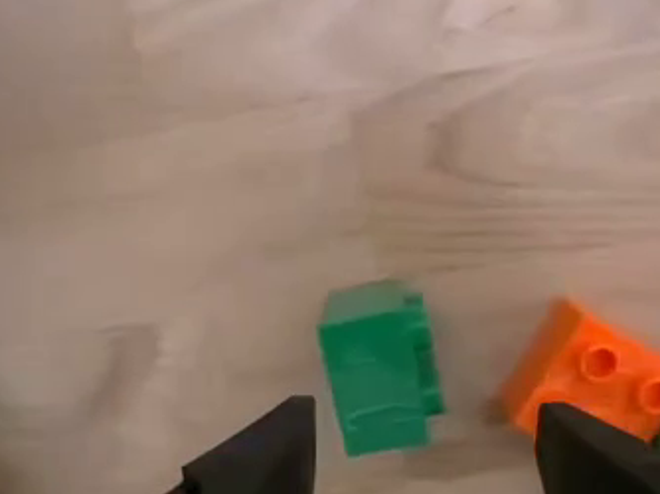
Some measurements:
[request] If a robot used the small orange block at (593, 368)'s position as its estimate of where the small green block at (376, 364) is, which way would that estimate be off in the image, right or left? Return JSON.
[reply] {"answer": "right"}
[request] Project the centers of the small orange block at (593, 368) and the small green block at (376, 364) onto the image's horizontal axis. Which end of the resulting interval, right or left, comes from the small orange block at (593, 368)? Return JSON.
[reply] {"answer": "right"}
